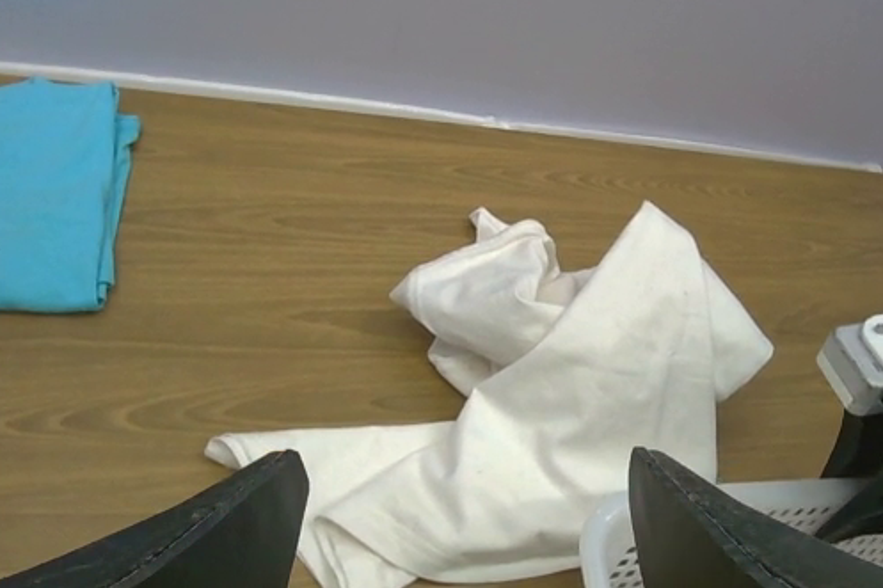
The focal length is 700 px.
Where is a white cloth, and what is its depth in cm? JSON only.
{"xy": [581, 368], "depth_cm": 43.7}
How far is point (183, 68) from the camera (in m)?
0.588
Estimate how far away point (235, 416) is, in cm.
44.6
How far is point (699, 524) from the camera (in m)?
0.102
